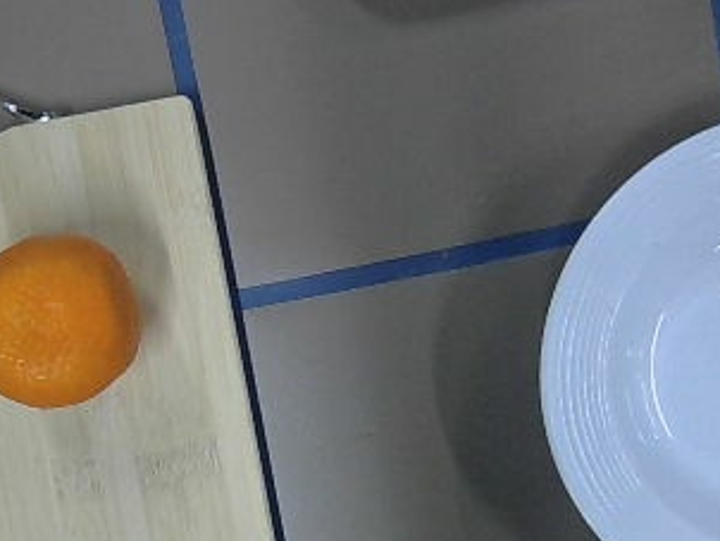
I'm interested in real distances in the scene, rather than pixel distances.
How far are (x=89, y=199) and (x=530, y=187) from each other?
7.85 inches

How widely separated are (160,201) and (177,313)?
5.1cm

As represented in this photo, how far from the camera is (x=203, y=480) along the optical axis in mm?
497

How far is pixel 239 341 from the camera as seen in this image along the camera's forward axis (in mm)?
507

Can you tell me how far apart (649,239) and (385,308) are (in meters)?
0.119

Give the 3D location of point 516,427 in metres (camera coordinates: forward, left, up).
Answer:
(0.512, -0.072, -0.073)

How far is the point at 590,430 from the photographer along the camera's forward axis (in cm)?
48.5

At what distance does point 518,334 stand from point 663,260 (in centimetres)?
7.1

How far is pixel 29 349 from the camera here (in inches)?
16.61

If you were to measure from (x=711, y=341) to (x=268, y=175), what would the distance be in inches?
8.39

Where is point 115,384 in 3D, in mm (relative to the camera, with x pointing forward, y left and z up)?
(495, 111, -52)

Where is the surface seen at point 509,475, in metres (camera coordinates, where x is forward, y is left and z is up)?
(0.513, -0.069, -0.095)

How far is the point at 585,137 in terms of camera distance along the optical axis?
1.678 ft

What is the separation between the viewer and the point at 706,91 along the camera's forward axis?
0.513 m

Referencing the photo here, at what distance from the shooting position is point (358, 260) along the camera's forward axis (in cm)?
50.8

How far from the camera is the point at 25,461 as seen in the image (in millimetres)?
494

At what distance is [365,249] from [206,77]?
0.349ft

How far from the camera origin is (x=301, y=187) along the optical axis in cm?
50.7
